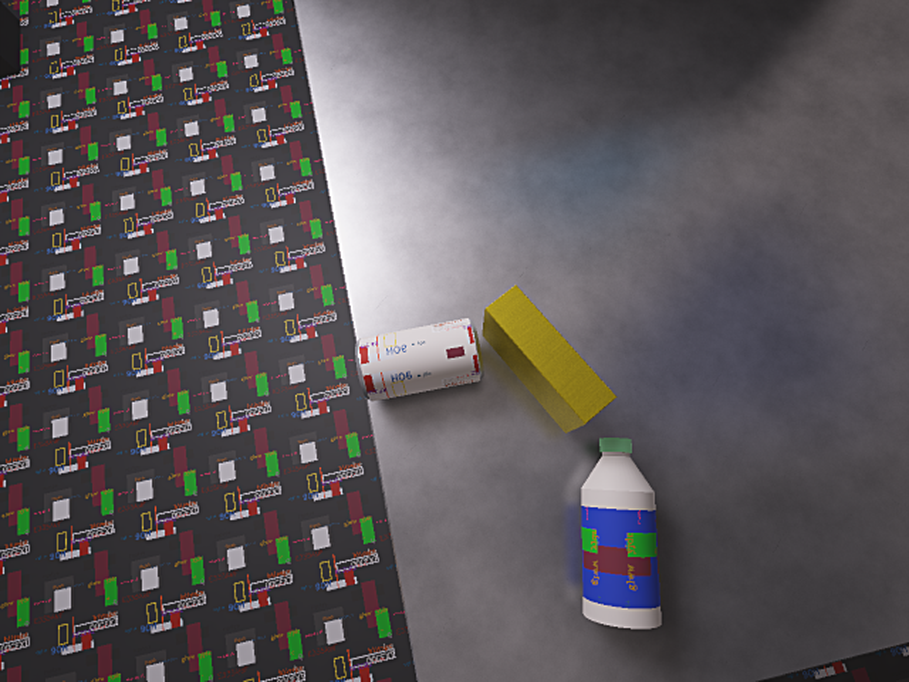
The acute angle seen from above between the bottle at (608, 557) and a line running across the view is 87°.
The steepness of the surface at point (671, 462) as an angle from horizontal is 0°.
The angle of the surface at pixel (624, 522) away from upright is 83°.
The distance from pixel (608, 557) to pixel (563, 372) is 17 centimeters.
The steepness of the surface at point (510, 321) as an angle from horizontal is 1°.
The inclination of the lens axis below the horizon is 75°.
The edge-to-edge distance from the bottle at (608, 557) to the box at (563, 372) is 2 centimeters.
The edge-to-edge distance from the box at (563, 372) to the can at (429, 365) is 1 centimeter.
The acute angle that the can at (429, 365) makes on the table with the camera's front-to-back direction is 84°.
